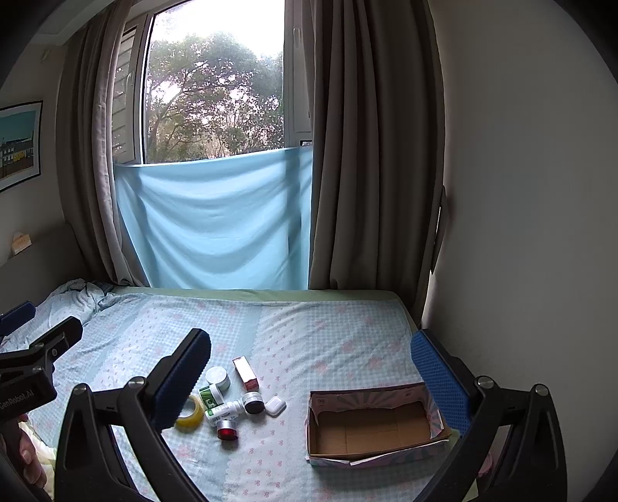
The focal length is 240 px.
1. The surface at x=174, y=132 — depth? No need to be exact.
Roughly 1.00 m from the viewpoint.
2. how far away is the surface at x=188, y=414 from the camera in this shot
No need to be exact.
The depth is 0.50 m.
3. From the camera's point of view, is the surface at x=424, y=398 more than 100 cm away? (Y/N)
N.
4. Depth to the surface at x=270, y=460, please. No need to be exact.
It's about 0.41 m away.
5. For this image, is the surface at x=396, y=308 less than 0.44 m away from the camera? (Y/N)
N.
